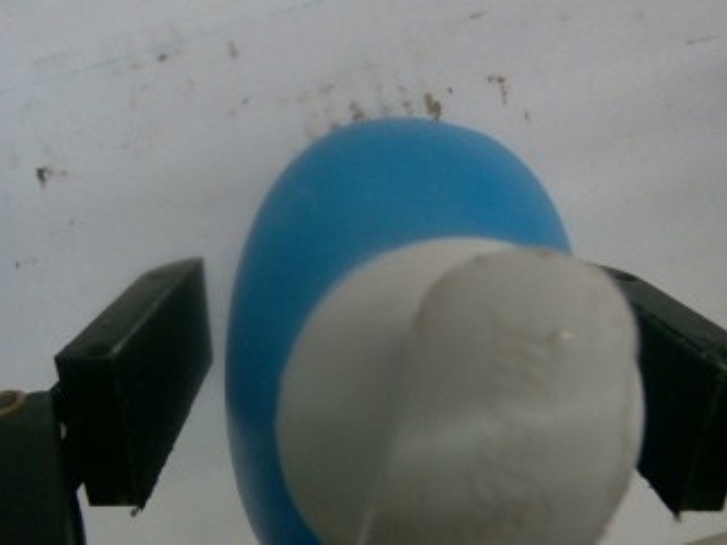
lens-to-spot at pixel (10, 187) distance (mm) = 213
the spot at pixel (44, 44) depth from viewpoint (mm) = 211
the spot at pixel (473, 55) depth estimate (mm) = 229
the spot at pixel (473, 55) to the spot at pixel (44, 44) dist (mm) = 194
the spot at pixel (130, 275) camera distance (mm) = 219
the spot at pixel (716, 502) depth estimate (mm) = 80
the spot at pixel (30, 151) depth (mm) = 212
